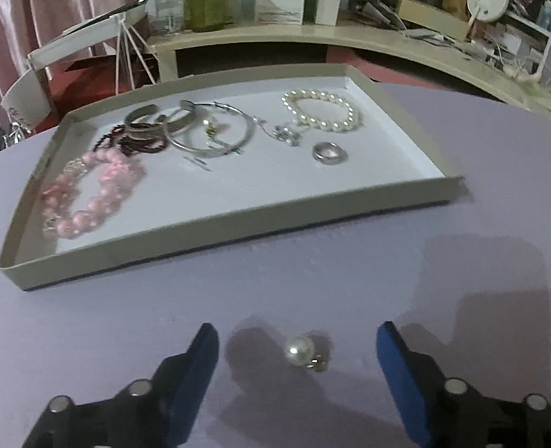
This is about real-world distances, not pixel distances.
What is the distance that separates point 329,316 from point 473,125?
28.9 cm

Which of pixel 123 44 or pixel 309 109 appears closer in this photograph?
pixel 309 109

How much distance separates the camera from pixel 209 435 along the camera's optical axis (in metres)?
0.099

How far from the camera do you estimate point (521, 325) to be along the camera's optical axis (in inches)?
4.89

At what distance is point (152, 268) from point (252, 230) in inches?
2.30

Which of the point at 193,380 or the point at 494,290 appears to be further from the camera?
the point at 494,290

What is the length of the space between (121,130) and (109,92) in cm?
37.9

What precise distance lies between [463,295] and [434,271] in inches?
0.87

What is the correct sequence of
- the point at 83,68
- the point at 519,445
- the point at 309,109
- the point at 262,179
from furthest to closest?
the point at 83,68, the point at 309,109, the point at 262,179, the point at 519,445

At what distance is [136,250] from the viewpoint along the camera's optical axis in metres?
0.143

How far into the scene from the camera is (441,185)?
0.165 meters

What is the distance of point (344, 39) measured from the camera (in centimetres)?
51.9

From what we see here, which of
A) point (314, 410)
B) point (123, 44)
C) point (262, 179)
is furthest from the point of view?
point (123, 44)

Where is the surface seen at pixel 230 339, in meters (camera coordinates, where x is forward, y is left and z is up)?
(0.127, 0.021, -0.051)

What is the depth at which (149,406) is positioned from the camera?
0.063m

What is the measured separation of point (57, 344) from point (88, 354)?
0.024 meters

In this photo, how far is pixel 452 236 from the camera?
0.166 meters

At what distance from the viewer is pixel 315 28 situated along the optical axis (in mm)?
564

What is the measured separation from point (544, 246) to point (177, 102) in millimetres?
347

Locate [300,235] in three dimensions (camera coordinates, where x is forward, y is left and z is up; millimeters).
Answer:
(166, -14, -6)

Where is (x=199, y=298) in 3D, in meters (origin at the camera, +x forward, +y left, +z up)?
(0.141, 0.038, -0.036)

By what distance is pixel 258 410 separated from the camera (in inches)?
4.19

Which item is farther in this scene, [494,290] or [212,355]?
[494,290]
